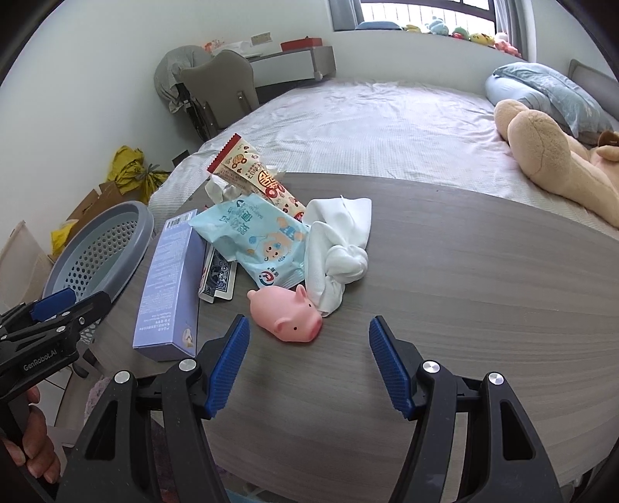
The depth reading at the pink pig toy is 14 cm.
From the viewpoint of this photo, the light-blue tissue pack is 18 cm away.
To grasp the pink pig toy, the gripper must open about 4 cm.
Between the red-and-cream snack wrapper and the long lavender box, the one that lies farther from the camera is the red-and-cream snack wrapper.
